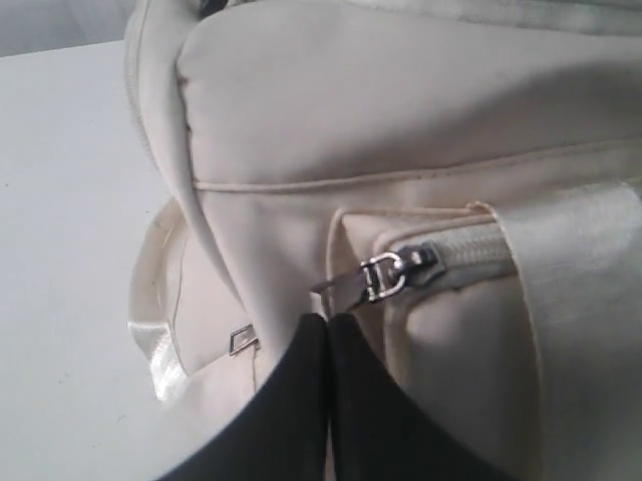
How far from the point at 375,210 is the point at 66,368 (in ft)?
0.799

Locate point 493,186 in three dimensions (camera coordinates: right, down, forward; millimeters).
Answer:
(44, -8, 126)

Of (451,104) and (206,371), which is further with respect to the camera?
(206,371)

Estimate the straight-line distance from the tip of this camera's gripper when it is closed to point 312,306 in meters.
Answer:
0.017

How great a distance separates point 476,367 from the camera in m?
0.113

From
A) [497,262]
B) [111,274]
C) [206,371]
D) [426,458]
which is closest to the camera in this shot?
[426,458]

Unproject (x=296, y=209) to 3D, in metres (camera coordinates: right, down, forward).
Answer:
(-0.006, -0.002, 0.126)

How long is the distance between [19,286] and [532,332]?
341mm

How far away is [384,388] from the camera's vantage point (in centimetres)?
8.3

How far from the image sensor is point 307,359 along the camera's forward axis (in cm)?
9.2

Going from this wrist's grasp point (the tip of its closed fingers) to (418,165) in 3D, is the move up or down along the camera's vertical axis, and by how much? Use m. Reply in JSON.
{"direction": "up", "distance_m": 0.045}

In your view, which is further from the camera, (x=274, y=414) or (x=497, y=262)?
(x=497, y=262)

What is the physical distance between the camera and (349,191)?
0.124 m

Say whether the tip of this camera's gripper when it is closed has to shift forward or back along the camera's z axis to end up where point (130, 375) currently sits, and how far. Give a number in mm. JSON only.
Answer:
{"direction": "forward", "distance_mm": 158}

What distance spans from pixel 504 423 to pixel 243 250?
76 mm

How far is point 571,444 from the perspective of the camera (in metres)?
0.116

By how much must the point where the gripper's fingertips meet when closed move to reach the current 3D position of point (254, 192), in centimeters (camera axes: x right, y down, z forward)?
(-1.8, -3.8, 0.6)

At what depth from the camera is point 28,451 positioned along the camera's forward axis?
0.831ft

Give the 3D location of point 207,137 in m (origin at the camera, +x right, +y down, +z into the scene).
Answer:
(-0.029, -0.021, 0.127)

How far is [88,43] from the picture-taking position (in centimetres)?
72.0

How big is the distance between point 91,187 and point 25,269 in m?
0.093

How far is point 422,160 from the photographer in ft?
0.403

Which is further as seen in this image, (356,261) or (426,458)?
(356,261)

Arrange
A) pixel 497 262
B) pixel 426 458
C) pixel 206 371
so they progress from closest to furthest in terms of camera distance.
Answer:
pixel 426 458 < pixel 497 262 < pixel 206 371

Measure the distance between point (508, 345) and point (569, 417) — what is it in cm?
2.3

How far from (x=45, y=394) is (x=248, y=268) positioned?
213 mm

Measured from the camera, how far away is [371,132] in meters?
0.119
